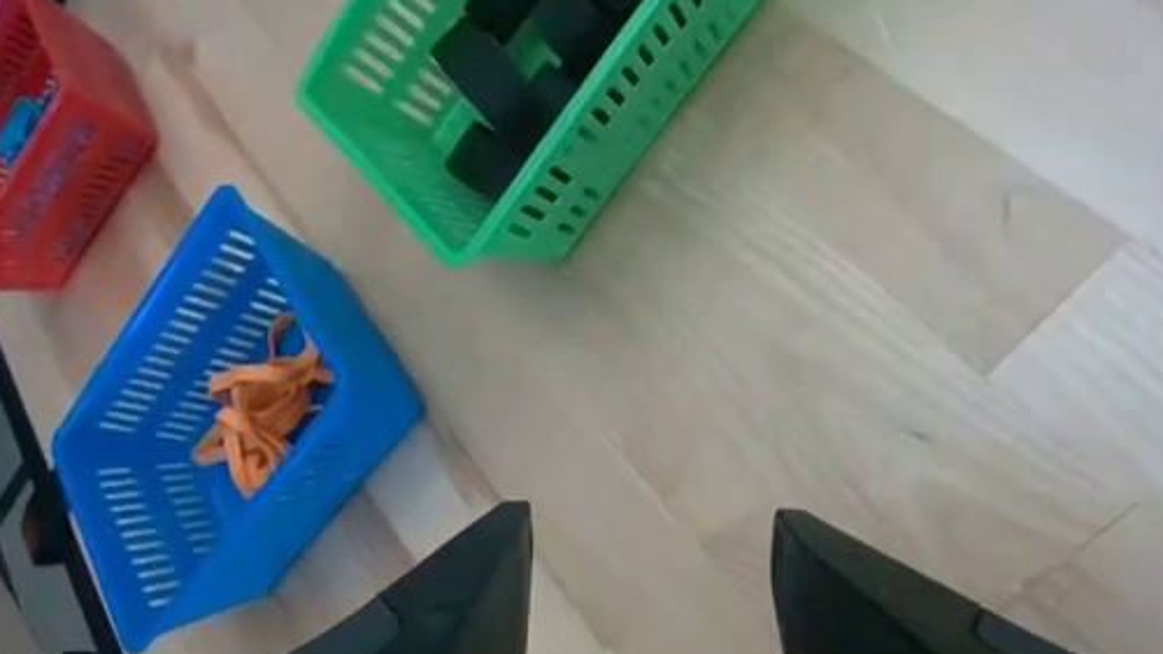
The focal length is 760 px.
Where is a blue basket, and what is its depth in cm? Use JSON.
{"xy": [245, 538], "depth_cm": 27.0}
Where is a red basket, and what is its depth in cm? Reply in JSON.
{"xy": [33, 145], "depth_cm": 36.8}
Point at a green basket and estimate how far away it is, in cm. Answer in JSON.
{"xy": [380, 96], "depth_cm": 28.4}
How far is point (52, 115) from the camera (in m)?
0.363
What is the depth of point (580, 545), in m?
0.259
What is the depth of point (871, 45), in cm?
22.6
